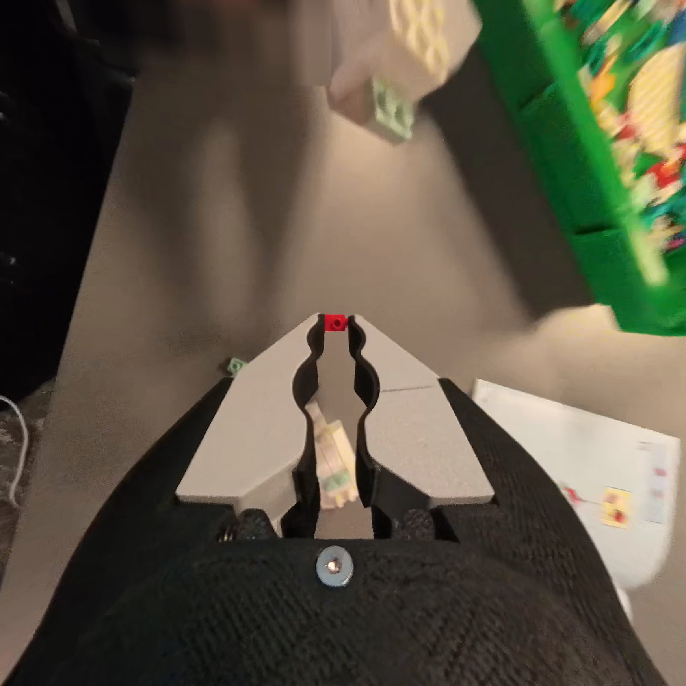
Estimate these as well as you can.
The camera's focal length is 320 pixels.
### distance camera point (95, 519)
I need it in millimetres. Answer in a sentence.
The camera sees point (95, 519) at a depth of 60 mm.

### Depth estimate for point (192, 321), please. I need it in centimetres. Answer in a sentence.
Looking through the camera, point (192, 321) is about 18.0 cm away.

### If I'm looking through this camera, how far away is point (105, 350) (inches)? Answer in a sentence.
Relative to the camera, point (105, 350) sits at a depth of 6.8 in.

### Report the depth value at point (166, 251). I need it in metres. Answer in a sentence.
Relative to the camera, point (166, 251) sits at a depth of 0.174 m.

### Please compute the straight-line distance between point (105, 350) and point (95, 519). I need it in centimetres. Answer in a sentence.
The distance from point (105, 350) to point (95, 519) is 14.5 cm.

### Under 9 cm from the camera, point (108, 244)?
No

